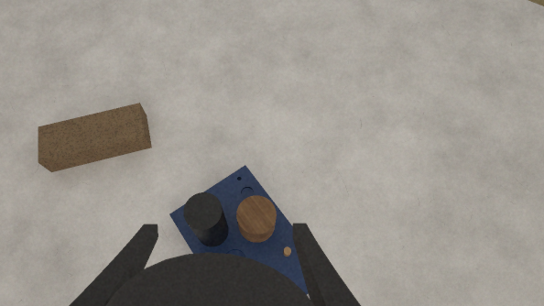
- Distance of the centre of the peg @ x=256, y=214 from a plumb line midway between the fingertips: 46 mm
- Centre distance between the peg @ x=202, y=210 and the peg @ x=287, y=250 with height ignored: 72 mm
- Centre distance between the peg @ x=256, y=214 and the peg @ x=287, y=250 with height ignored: 38 mm
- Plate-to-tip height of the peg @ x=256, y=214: 33 mm
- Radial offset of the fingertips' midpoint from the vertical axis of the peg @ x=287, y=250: 46 mm
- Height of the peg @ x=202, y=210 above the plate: 64 mm
